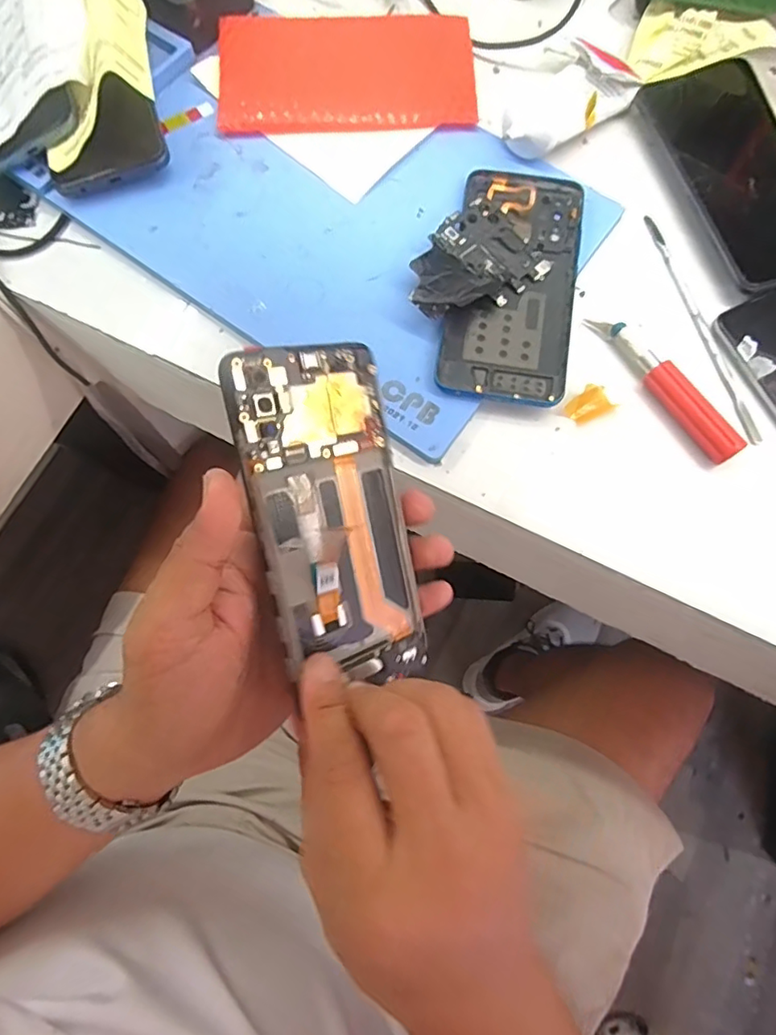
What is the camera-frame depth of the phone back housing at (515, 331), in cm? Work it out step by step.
Edges: (529, 176), (500, 402)
Physical size across the view ≈ 14.2 cm
Size in the image = √((529 - 500)² + (402 - 176)²) = 228 px
Focal length ≈ 550 px
Distance = focal length × physical size / size in the image = 550 × 14.2 / 228 = 34.3 cm
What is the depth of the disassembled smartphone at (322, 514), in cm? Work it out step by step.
Edges: (292, 345), (357, 680)
Physical size across the view ≈ 15.1 cm
Size in the image = √((357 - 292)² + (680 - 345)²) = 341 px
Distance = focal length × physical size / size in the image = 550 × 15.1 / 341 = 24.4 cm
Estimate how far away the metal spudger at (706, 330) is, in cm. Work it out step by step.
Edges: (648, 215), (757, 444)
Physical size across the view ≈ 15.8 cm
Size in the image = √((757 - 648)² + (444 - 215)²) = 254 px
Distance = focal length × physical size / size in the image = 550 × 15.8 / 254 = 34.2 cm
